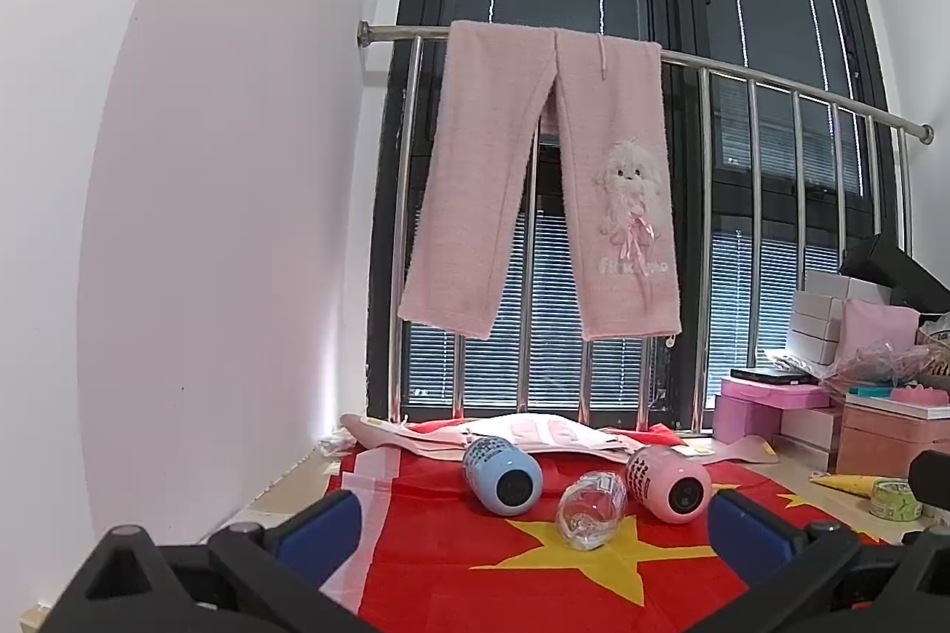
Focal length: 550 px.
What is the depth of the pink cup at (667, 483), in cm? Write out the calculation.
Actual size ≈ 7.7 cm
Edges: (653, 513), (682, 454)
Size in pixels = √((682 − 653)² + (513 − 454)²) = 66 px
Distance from the camera = focal length × actual size / size in pixels = 550 × 7.7 / 66 = 64.2 cm
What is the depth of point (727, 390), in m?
1.11
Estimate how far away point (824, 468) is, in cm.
84.0
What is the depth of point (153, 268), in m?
0.36
